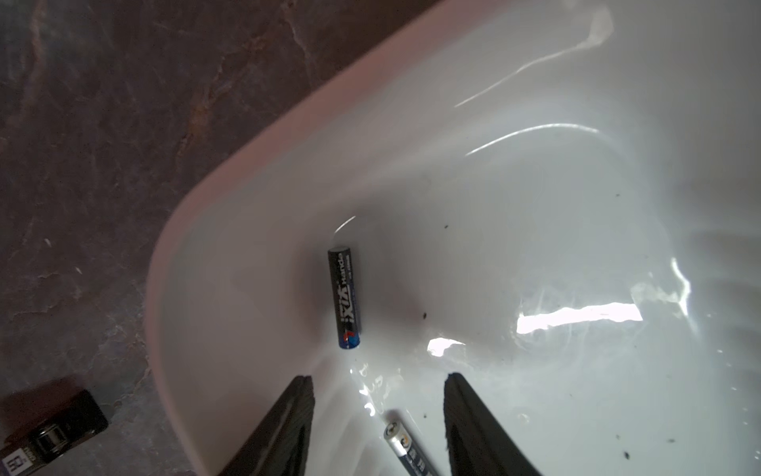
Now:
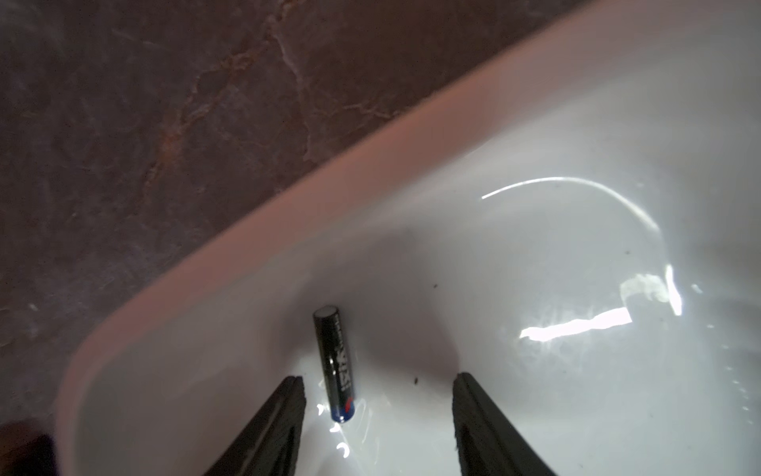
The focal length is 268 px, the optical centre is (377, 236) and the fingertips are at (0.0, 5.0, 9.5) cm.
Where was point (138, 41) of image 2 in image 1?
[174, 30]
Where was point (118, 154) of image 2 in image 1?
[155, 129]
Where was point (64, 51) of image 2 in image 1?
[113, 42]
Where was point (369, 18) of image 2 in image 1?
[365, 0]
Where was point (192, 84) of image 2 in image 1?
[218, 64]
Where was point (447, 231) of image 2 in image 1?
[458, 174]
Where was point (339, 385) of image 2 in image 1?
[340, 317]
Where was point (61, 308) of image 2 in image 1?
[102, 269]
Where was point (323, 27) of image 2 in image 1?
[327, 10]
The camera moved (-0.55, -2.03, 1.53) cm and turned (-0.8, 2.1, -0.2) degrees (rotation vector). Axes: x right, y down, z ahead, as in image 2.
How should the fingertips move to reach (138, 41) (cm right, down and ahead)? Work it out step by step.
Same point in image 1: (174, 30)
Lens distortion: small, but non-square pixels can throw off triangulation
Depth ≈ 10.3 cm
Right of the camera ≈ -9.2 cm
Down from the camera ≈ -7.1 cm
From the fingertips = (right, down, depth) - fingertips = (-9.2, -7.1, 10.3) - (0.0, 5.0, 9.5) = (-9.2, -12.1, 0.8) cm
If I closed now, would that point be between the fingertips? no
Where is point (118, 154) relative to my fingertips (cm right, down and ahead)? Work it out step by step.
Same point in image 1: (155, 129)
Lens distortion: small
Without the rotation = (155, 129) rotated by (0.8, -2.1, 0.2) degrees = (137, 120)
Shift in y = 120 - 154 = -34 px
Pixels from centre = 120 - 236 = -116 px
Depth = (focal length * move down - pixels from centre * move ahead) / shift = (268 * (-2.03) - (-116) * 1.53) / (-34) = (-544.04 - (-177.48)) / (-34) = -366.56 / (-34) = 10.8 cm
Right of the camera ≈ -10.5 cm
Down from the camera ≈ -3.1 cm
From the fingertips = (right, down, depth) - fingertips = (-10.5, -3.1, 10.8) - (0.0, 5.0, 9.5) = (-10.5, -8.1, 1.3) cm
If I closed now, would that point be between the fingertips? no
